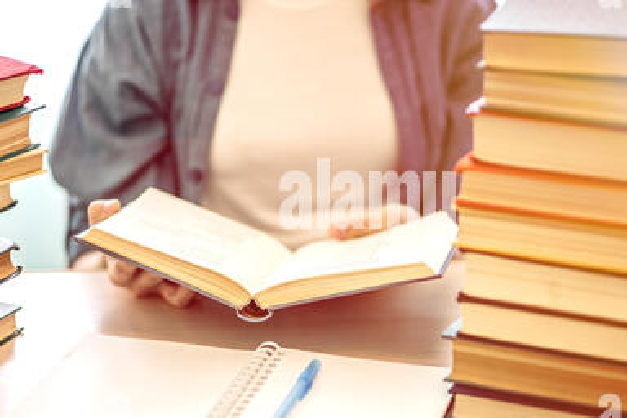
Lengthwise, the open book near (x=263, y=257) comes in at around 27.8 centimetres.
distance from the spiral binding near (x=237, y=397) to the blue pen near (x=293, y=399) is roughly 3.9 centimetres
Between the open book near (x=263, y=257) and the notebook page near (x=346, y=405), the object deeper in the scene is the open book.
